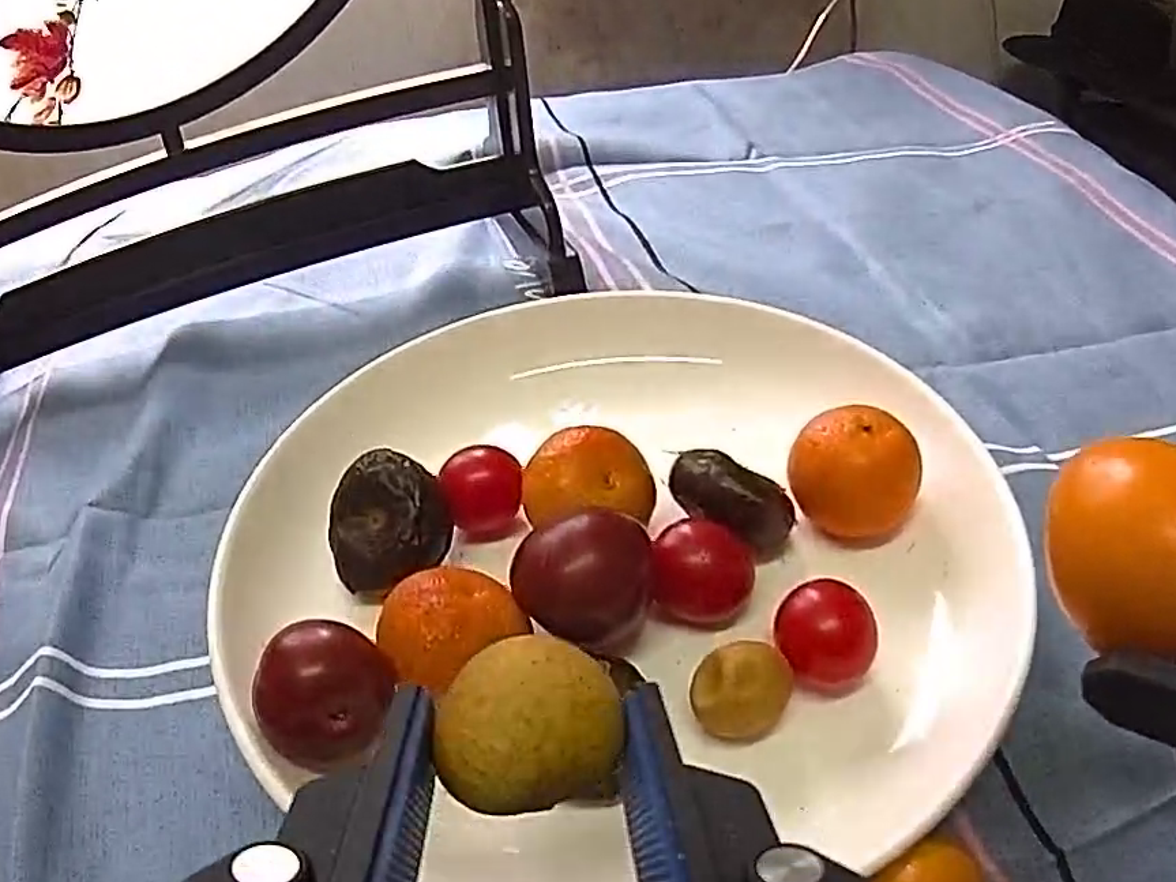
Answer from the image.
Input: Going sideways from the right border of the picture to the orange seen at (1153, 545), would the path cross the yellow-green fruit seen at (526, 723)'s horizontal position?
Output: No
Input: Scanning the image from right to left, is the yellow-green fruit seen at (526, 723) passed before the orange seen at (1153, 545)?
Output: No
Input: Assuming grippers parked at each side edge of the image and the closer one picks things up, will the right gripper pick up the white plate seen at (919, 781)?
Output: Yes
